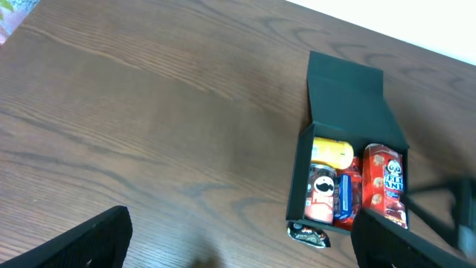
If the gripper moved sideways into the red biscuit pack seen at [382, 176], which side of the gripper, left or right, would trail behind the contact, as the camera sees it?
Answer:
left
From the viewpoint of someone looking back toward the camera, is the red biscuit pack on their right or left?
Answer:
left
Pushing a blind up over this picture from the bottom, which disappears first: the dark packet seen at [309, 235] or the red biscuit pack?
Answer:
the dark packet
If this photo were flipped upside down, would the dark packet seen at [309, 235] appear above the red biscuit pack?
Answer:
yes
